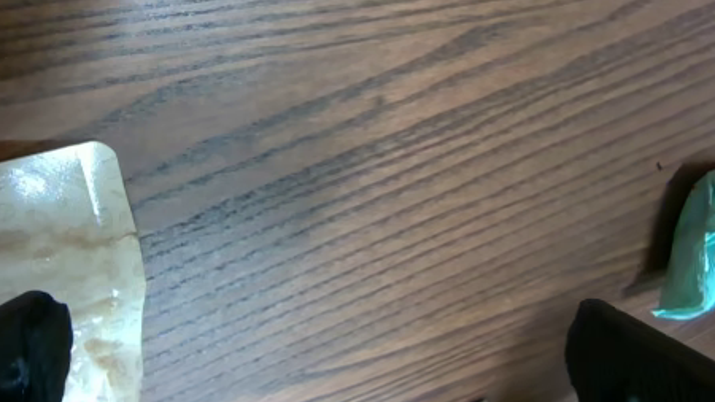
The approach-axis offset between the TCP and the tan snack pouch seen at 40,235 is 3 cm.
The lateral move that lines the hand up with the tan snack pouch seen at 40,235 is 7 cm to the left.
